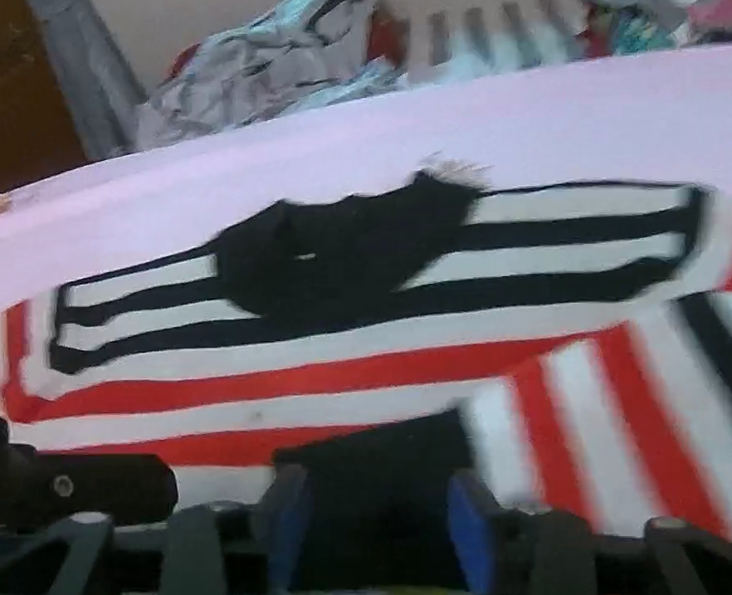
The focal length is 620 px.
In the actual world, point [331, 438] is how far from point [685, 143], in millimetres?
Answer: 273
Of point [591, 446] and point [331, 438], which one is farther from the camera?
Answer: point [331, 438]
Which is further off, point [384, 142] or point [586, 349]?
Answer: point [384, 142]
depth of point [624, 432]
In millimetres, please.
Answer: 197
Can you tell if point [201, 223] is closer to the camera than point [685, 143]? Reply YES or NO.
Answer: NO.
